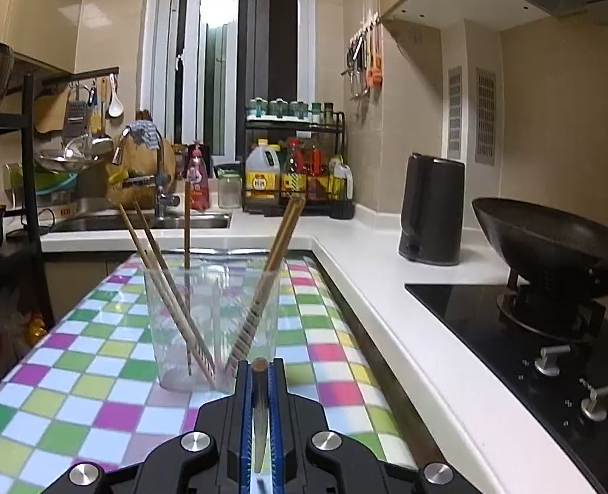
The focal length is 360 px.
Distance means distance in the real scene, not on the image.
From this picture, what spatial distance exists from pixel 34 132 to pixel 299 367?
1.615 m

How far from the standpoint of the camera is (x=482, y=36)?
897 millimetres

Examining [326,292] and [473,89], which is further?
[473,89]

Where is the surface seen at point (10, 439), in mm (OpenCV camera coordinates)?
(-304, 196, 241)

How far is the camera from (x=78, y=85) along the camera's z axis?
4.155ft

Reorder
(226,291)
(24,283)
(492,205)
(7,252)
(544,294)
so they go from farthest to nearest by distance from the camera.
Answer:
(24,283) → (7,252) → (492,205) → (544,294) → (226,291)

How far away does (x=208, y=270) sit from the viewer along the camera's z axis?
362mm

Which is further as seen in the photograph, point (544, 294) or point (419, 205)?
point (419, 205)

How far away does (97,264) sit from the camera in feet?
3.028

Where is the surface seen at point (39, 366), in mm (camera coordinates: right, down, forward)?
(-356, 157, 371)

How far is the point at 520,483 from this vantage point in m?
0.201

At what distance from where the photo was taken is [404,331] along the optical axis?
466mm

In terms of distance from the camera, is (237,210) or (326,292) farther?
(237,210)

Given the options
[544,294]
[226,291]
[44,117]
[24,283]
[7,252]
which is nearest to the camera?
[226,291]

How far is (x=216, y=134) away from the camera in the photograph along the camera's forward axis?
5.074 ft

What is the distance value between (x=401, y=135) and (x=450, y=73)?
285 mm

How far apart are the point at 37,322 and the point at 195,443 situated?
115.3cm

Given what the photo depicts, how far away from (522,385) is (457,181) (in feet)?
1.795

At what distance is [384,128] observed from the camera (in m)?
1.069

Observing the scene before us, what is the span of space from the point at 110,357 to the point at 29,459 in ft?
0.688

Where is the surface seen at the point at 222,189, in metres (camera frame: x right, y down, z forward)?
(-0.333, -0.243, 1.453)

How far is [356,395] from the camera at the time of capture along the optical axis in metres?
0.403

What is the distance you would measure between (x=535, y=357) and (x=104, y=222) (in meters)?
1.475
